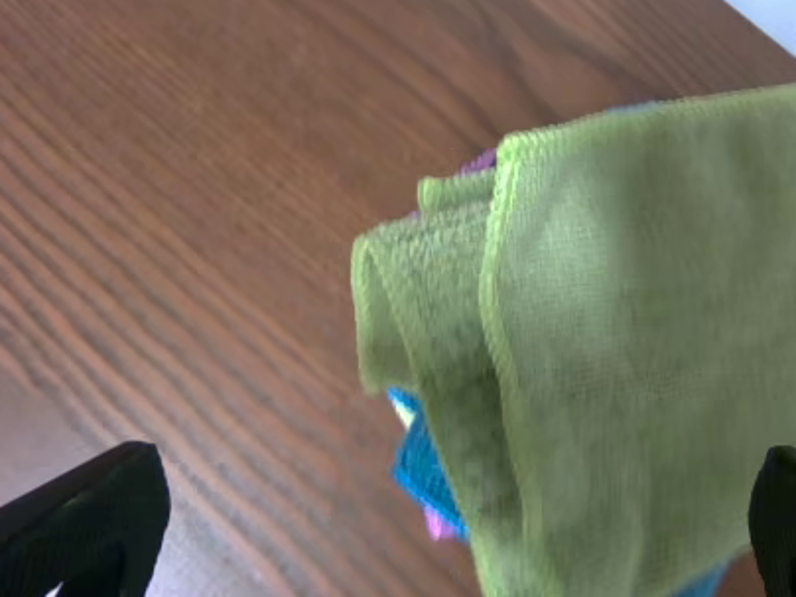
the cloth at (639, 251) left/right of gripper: right
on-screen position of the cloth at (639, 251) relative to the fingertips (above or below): above
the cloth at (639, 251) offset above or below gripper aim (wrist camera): up by 3 mm
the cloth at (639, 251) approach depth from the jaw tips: 71 mm
